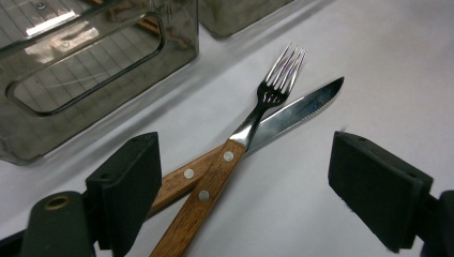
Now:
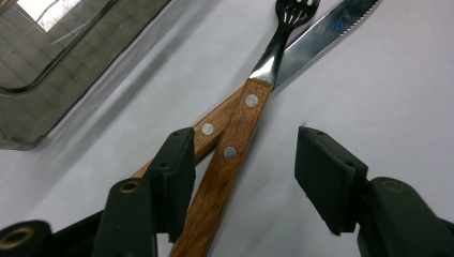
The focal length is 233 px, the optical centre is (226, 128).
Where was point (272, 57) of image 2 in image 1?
[249, 126]
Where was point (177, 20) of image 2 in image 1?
[180, 84]
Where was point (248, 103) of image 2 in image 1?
[225, 157]
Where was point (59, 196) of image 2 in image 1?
hidden
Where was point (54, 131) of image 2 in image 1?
[51, 153]
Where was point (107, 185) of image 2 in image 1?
hidden
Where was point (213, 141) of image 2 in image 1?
[192, 185]
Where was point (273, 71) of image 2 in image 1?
[248, 136]
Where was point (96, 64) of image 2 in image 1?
[108, 105]
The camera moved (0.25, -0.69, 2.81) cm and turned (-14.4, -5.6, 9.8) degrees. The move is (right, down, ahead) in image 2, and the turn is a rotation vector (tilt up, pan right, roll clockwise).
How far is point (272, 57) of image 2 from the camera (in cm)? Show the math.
Same point in image 1: (249, 126)
Lens distortion: small
Without the rotation = (249, 126) rotated by (14.4, 5.6, -9.8) degrees = (268, 60)
Parallax in x = 268 − 272 = -4 px, too small to triangulate
Estimated depth ≈ 12.1 cm
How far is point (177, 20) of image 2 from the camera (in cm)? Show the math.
Same point in image 1: (180, 84)
Lens distortion: small
Without the rotation = (180, 84) rotated by (14.4, 5.6, -9.8) degrees = (188, 28)
Parallax in x = 188 − 177 = 11 px
Pixels from centre = 188 − 226 = -38 px
Depth = (focal length × move right − pixels from centre × move ahead) ÷ parallax = (233 × 0.25 − (-38) × 2.81) ÷ 11 = (58.25 − (-106.78)) ÷ 11 = 165.03 ÷ 11 = 15.0 cm
